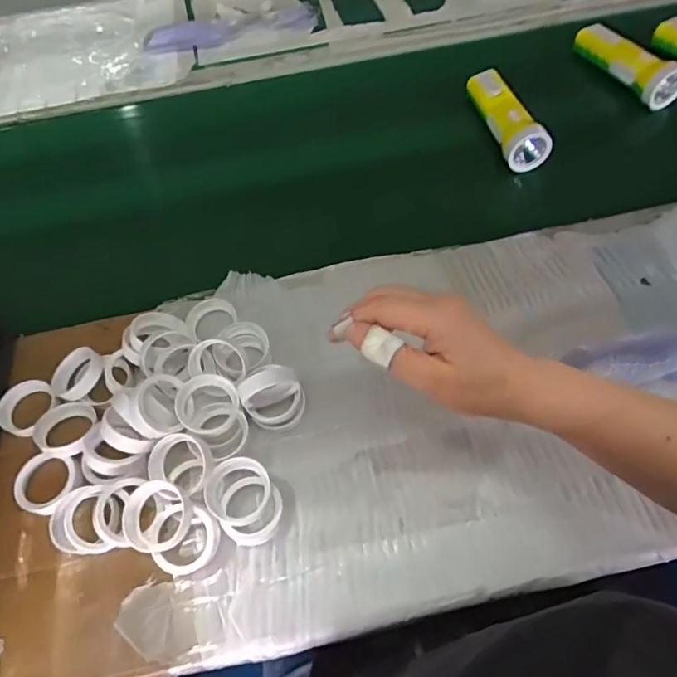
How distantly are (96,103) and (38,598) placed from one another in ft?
2.255

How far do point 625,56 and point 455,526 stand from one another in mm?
659

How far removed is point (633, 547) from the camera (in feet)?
1.314

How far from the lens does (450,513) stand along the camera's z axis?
41.7 centimetres

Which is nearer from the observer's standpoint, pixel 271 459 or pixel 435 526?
pixel 435 526

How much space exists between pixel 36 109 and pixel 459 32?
0.647 metres

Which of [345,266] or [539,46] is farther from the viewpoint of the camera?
[539,46]

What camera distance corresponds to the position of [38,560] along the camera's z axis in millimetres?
428

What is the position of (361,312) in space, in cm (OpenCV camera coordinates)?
(1.5, -1.8, 34.0)

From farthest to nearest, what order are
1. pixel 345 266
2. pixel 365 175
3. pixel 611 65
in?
pixel 365 175, pixel 611 65, pixel 345 266

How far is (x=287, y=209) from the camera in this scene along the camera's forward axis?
101.4cm

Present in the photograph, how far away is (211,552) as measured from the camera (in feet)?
1.315

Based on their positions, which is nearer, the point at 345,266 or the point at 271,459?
the point at 271,459

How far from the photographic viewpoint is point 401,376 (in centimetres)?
32.5

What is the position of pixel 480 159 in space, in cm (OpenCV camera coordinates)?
(19.8, -24.9, 70.3)

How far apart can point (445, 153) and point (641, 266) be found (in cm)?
34.1

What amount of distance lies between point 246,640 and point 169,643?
59 mm

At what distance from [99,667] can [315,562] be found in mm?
179

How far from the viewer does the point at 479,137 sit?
69.6cm

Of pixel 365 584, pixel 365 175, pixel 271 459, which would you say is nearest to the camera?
pixel 365 584

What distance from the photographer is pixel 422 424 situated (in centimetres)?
45.7

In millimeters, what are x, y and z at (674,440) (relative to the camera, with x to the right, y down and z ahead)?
(209, 63, 314)

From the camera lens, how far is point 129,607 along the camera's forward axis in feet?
1.285
